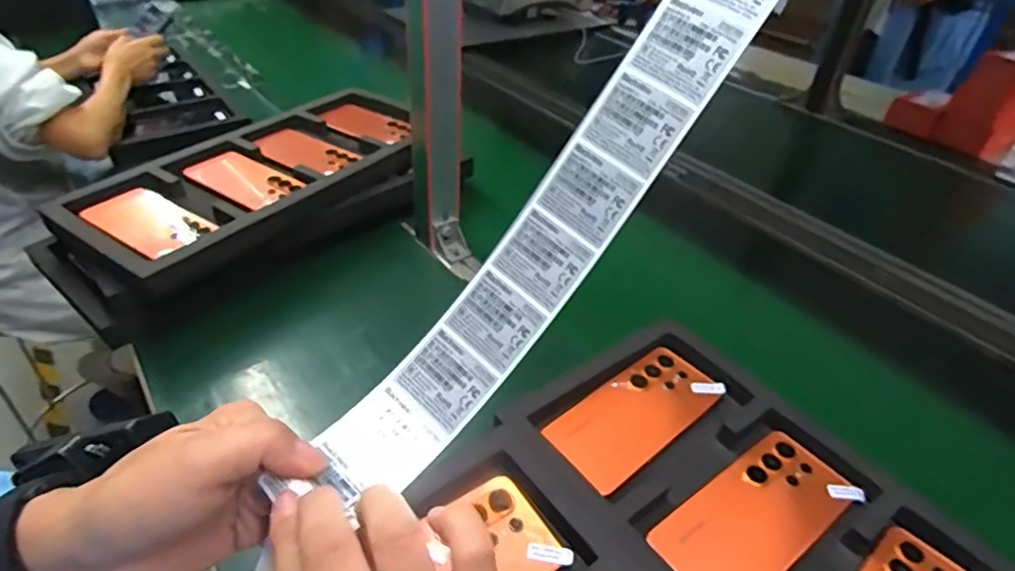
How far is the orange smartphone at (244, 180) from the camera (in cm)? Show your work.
Edges: (182, 170), (305, 185)
True size parallel to the image plane ≈ 15.6 cm
Size in the image = √((305 - 182)² + (185 - 170)²) = 124 px
Focal length ≈ 600 px
Depth = focal length · true size / size in the image = 600 · 15.6 / 124 = 75.5 cm
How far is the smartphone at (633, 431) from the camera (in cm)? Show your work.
Edges: (573, 466), (691, 364)
True size parallel to the image plane ≈ 13.7 cm
Size in the image = √((691 - 573)² + (466 - 364)²) = 156 px
Depth = focal length · true size / size in the image = 600 · 13.7 / 156 = 52.7 cm
